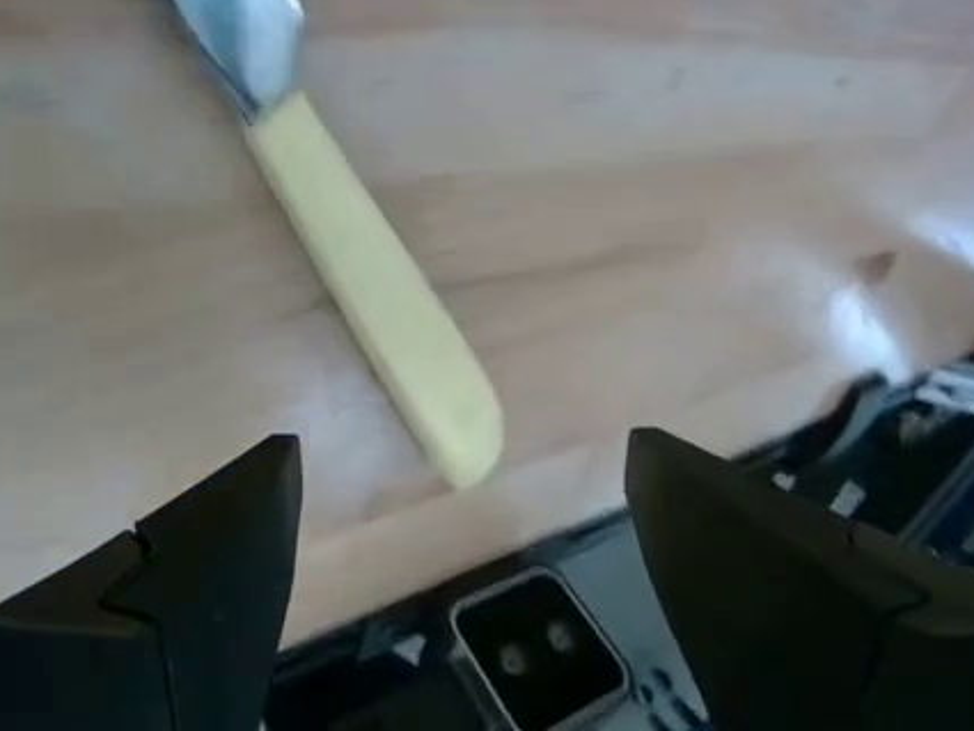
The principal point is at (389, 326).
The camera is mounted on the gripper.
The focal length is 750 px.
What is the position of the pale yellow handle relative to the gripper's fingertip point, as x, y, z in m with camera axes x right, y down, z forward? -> -0.007, -0.018, 0.027
